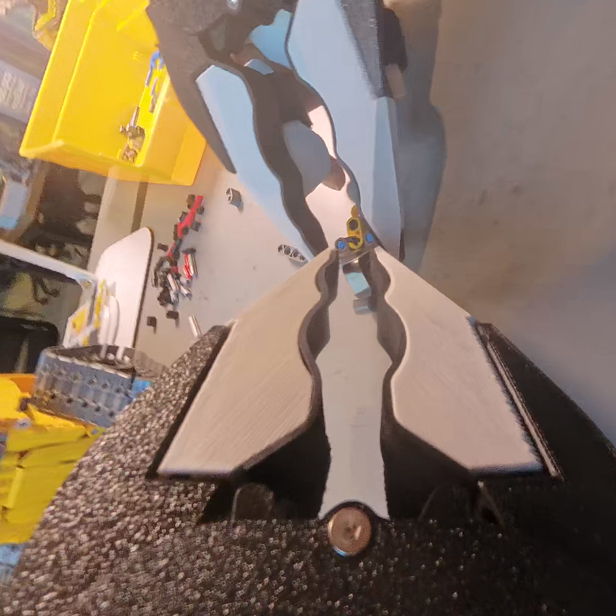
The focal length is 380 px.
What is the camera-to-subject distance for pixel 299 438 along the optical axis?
0.07m

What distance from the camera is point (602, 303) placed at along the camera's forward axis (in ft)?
0.37

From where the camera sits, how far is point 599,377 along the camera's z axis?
110 millimetres

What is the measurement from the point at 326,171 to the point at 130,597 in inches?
7.39

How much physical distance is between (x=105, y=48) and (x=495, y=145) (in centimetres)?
57.4

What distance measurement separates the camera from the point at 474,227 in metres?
0.15

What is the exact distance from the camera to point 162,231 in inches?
16.30

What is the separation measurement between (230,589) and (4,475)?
281mm

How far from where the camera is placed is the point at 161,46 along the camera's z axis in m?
0.17

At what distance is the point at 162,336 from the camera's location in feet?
1.18

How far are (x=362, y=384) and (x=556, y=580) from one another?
0.14 m

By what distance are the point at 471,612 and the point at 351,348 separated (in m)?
0.15

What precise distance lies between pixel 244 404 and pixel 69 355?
314 millimetres

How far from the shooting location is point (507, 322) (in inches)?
5.33

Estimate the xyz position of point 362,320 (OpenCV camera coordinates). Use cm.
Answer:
(2.9, 0.6, 18.9)

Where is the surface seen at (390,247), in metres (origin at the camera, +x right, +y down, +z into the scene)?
(0.036, -0.026, 0.155)

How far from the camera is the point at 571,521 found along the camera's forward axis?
0.05m

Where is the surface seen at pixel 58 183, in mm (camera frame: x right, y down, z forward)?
(-1229, -633, 2076)
